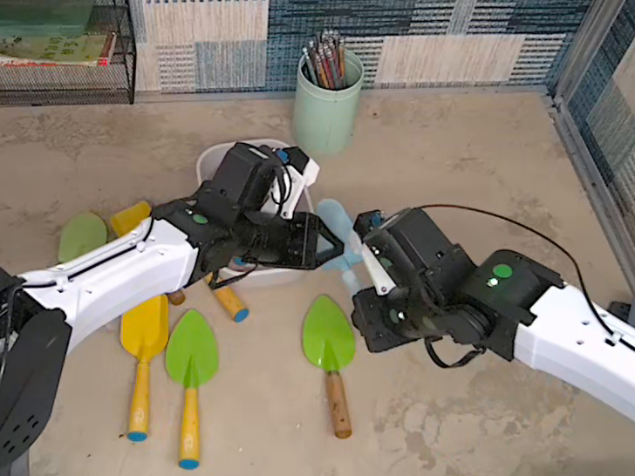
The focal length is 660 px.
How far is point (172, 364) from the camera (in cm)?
91.1
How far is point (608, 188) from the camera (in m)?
1.143
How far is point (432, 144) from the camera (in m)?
1.169
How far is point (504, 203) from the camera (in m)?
1.082
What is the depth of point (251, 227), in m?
0.743
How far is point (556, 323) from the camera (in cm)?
52.1
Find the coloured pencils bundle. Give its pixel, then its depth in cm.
(324, 54), 104.7 cm
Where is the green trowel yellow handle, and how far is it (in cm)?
(192, 354), 91.8 cm
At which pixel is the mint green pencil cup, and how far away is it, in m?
(324, 115), 1.080 m
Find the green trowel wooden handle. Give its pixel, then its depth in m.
(327, 339), 0.924 m
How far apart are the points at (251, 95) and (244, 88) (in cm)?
2.1
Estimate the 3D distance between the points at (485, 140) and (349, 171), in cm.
24.8
